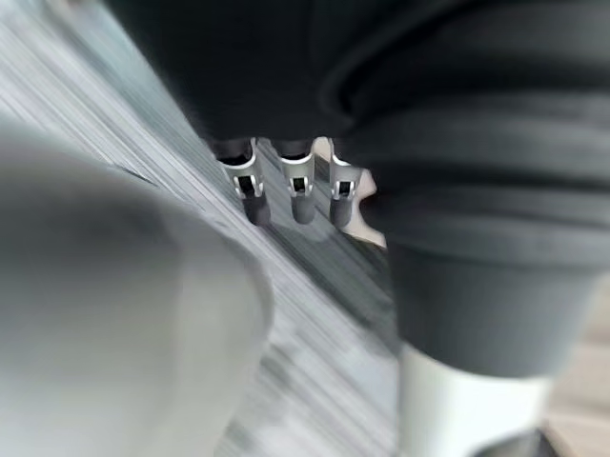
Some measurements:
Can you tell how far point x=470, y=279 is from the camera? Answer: 0.065 m
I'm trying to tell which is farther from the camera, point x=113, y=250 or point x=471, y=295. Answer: point x=113, y=250
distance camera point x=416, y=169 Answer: 0.060 m
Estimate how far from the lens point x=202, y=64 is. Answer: 0.066 m
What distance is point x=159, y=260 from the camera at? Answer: 0.131 m
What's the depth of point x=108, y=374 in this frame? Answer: 0.101 m
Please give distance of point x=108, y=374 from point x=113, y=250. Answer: 0.046 m
